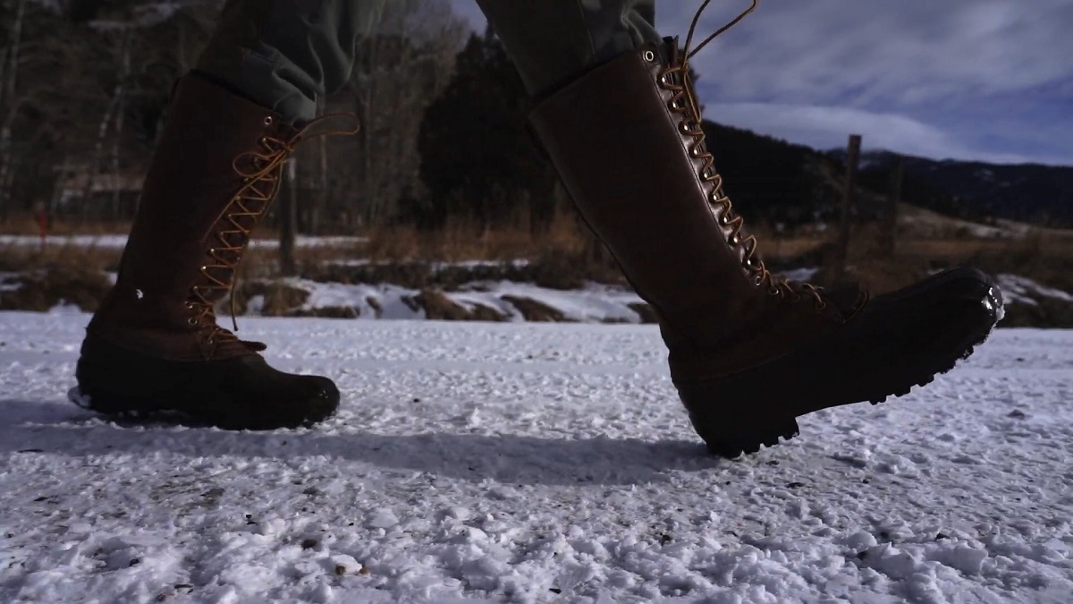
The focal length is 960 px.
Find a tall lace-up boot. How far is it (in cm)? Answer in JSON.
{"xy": [195, 276], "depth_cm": 111.7}
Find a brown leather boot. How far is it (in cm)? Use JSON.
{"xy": [723, 274], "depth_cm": 97.8}
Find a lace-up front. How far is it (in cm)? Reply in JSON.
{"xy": [242, 225], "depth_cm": 113.0}
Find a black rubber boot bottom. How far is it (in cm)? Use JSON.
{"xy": [849, 362], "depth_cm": 96.8}
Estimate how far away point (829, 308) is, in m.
0.993
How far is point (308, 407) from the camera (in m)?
1.123
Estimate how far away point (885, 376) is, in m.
0.961
